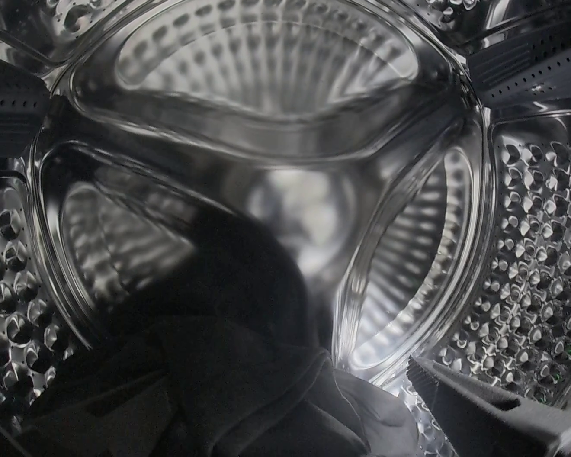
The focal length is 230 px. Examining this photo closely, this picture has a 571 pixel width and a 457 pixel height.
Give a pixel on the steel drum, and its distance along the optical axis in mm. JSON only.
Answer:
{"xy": [263, 45], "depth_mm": 153}

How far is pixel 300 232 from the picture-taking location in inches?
6.33

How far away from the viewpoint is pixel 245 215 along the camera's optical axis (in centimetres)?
15.7

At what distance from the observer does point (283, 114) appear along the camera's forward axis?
0.510 ft

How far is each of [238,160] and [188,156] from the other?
0.119 ft

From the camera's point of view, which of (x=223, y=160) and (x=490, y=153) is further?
(x=490, y=153)

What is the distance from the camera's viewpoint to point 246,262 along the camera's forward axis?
0.163 meters

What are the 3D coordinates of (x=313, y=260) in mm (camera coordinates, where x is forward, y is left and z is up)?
(164, -21, -23)

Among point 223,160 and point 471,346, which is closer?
point 223,160

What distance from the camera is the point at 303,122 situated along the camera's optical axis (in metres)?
0.158

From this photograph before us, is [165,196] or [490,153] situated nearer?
[165,196]

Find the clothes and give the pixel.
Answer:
(253, 401)

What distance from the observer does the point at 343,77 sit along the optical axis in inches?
6.60

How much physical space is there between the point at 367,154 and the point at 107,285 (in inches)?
9.43

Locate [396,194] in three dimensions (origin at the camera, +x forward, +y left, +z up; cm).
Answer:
(17.4, -9.2, 3.0)

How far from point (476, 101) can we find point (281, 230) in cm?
24.5

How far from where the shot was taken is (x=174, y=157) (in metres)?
0.149

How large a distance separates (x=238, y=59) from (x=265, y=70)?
0.93 inches

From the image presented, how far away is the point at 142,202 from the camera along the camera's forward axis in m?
0.156
